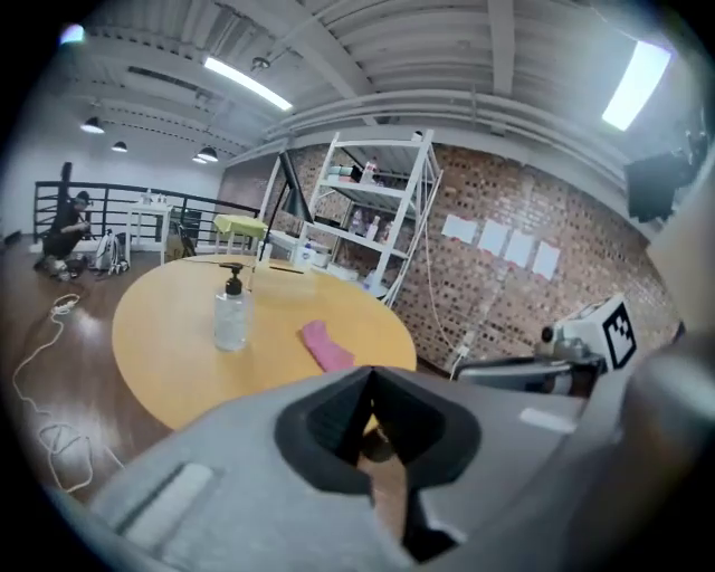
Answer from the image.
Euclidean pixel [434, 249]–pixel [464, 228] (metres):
0.3
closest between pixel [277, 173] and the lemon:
no lemon in this image
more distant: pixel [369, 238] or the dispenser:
pixel [369, 238]
